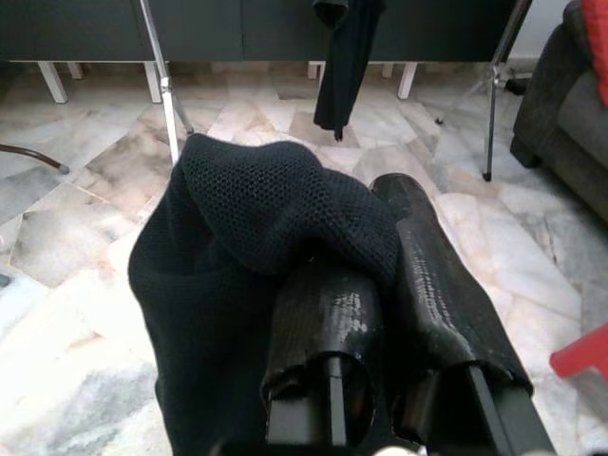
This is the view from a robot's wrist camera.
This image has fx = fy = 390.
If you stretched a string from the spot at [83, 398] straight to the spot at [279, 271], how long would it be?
about 89.5 cm
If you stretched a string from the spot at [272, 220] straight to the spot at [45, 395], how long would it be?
about 94.1 cm
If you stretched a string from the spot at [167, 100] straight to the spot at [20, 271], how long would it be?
about 59.6 cm
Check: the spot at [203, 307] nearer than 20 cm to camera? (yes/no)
yes
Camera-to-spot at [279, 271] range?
about 6.9 cm
